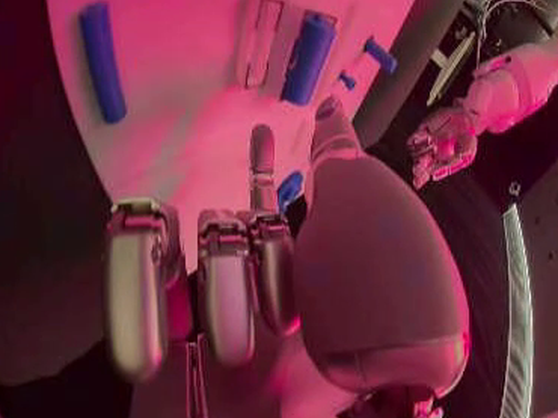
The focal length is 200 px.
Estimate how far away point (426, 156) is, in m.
0.321
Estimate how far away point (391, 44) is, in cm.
28.2
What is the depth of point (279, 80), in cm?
15.5
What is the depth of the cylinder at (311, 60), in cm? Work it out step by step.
Real size ≈ 2.4 cm
Edge pixels: (293, 53), (323, 65)
Size in pixels = √((323 - 293)² + (65 - 53)²) = 32 px
Depth = focal length × real size / size in pixels = 200 × 2.4 / 32 = 15.0 cm
